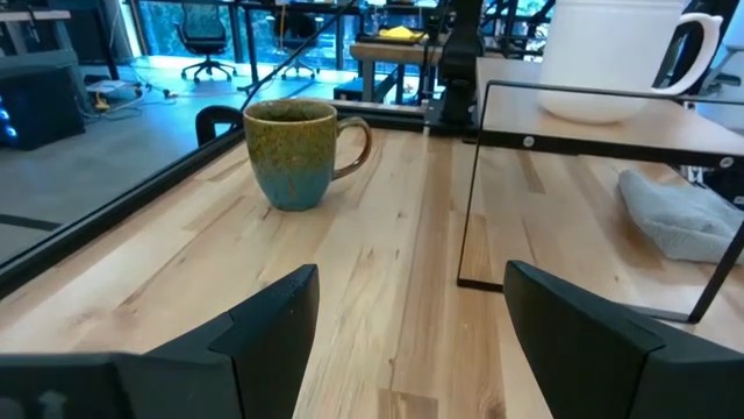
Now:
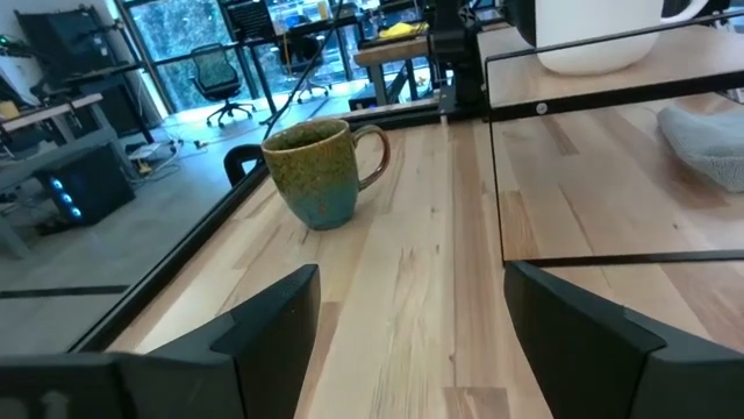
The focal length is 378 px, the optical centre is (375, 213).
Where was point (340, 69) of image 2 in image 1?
[331, 56]
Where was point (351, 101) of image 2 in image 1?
[336, 90]
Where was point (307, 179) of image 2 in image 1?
[283, 156]
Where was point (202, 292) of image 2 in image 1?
[146, 247]
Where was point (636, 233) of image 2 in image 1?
[582, 278]
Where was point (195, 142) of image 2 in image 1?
[165, 91]
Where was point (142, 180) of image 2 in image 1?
[96, 116]
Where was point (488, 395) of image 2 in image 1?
[420, 403]
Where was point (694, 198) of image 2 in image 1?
[637, 257]
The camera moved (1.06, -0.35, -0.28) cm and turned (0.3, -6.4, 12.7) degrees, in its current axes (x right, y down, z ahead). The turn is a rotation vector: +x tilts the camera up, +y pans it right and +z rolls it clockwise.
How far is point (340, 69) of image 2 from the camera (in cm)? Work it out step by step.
Match in image 1: (331, 56)
Lens distortion: small
With the camera's turn undone = (331, 56) rotated by (-0.3, 6.4, -12.7) degrees = (340, 69)
Shift in x = 340 − 340 = 0 px, too small to triangulate
Depth ≈ 463.4 cm
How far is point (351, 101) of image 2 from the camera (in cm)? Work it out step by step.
Match in image 1: (336, 90)
Lens distortion: small
With the camera's turn undone = (336, 90) rotated by (-0.3, 6.4, -12.7) degrees = (352, 100)
Shift in x = 352 − 351 = 1 px, too small to triangulate
Depth ≈ 261.0 cm
